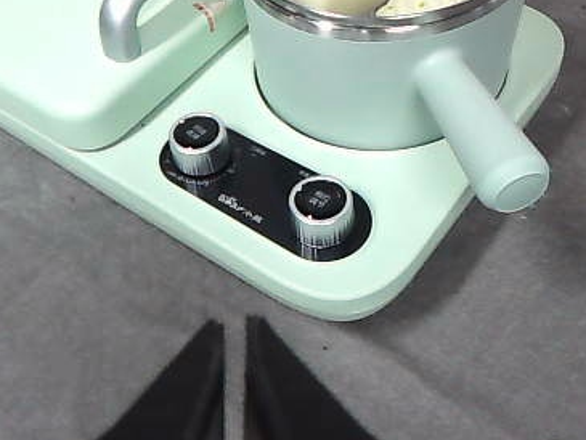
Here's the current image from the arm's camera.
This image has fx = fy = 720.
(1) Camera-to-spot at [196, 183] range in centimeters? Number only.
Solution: 40.3
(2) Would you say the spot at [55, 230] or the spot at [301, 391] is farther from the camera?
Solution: spot at [55, 230]
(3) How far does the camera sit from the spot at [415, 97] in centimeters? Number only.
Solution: 37.6
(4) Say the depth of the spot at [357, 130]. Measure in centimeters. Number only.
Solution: 40.0
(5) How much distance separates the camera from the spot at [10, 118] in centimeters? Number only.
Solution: 45.0
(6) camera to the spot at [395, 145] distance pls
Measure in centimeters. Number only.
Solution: 40.6
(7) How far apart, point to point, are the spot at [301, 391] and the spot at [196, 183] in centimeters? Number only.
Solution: 31.4
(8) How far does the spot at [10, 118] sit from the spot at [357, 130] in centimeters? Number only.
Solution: 22.3
